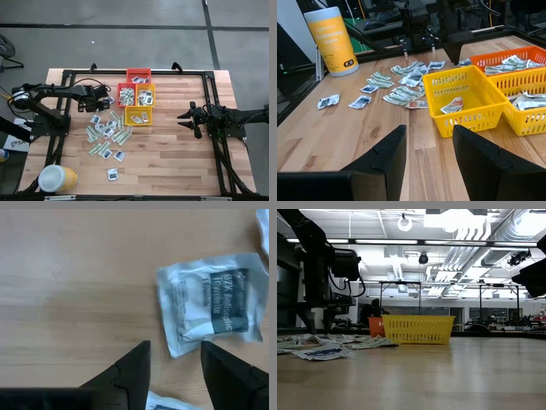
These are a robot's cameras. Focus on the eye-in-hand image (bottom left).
how far to the white square packet at pixel (211, 302) from gripper tips in each direction -> Right by 1 in, up by 1 in and forward by 0 in
